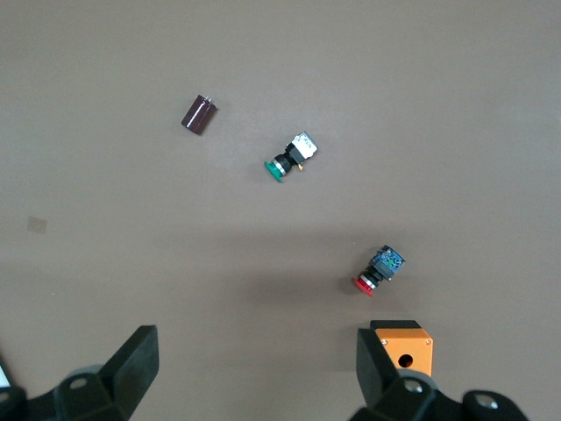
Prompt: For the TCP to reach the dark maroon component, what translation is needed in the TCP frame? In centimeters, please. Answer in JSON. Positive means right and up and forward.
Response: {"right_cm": -10.4, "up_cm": 16.7, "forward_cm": 35.5}

